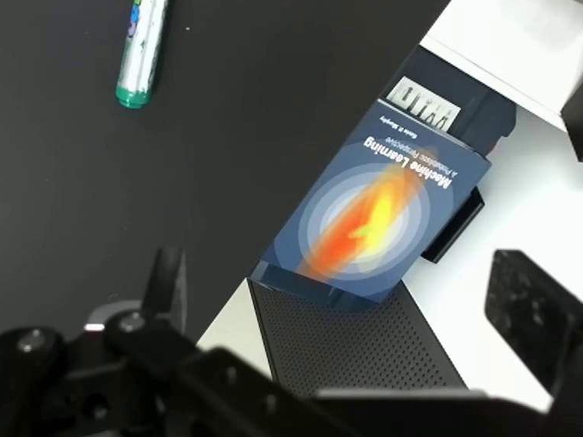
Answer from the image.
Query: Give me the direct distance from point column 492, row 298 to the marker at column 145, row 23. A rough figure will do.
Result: about 22 centimetres
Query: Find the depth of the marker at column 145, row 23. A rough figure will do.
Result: about 29 centimetres
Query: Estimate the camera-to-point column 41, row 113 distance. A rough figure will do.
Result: about 32 centimetres
